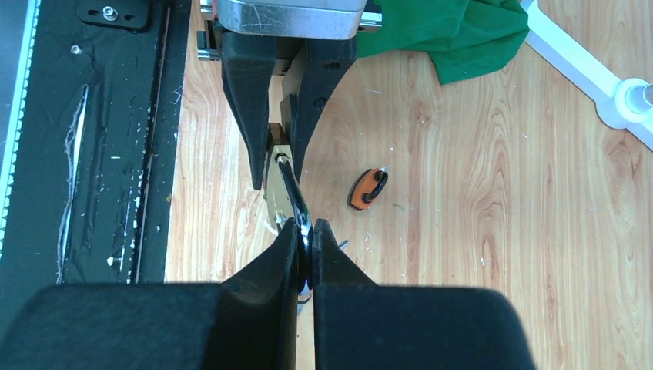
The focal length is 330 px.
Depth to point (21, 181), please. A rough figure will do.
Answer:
32 cm
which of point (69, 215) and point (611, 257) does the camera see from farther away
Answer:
Point (611, 257)
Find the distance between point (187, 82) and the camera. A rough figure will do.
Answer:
36 cm
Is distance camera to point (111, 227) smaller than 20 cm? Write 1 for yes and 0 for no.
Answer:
0
